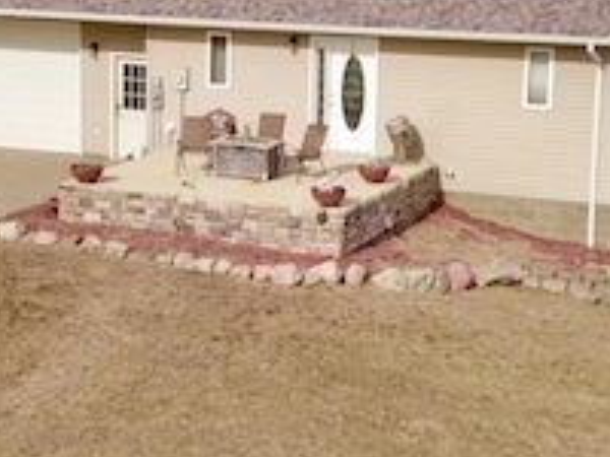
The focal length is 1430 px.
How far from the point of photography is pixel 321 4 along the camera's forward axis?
23.8 m

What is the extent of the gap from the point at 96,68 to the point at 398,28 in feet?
21.3

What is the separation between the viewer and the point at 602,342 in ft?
59.9

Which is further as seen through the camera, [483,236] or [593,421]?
[483,236]

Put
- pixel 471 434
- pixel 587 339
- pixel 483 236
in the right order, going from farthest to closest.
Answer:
1. pixel 483 236
2. pixel 587 339
3. pixel 471 434

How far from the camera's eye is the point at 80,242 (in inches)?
799

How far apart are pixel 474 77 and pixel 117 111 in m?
7.05

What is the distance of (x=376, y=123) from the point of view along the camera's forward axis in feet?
78.0

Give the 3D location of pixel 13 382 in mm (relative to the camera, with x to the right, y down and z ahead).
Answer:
(-3042, 1604, 14825)

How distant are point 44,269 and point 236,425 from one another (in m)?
5.94

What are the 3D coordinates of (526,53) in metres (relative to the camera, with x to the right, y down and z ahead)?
(3.46, -2.76, 22.49)

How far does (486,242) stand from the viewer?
21785 millimetres

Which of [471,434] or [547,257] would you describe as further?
[547,257]

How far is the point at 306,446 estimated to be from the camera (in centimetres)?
1371

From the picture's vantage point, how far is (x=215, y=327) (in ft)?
56.1

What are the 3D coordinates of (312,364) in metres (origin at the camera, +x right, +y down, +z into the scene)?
(0.08, 1.51, 16.10)

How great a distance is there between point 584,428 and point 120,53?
1354 centimetres

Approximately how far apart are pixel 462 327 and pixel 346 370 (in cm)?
242

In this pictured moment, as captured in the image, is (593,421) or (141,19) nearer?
(593,421)

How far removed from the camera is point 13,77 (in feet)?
89.5

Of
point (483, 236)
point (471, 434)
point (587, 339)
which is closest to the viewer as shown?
point (471, 434)

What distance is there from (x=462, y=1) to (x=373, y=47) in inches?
64.0

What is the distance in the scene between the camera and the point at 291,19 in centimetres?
2346
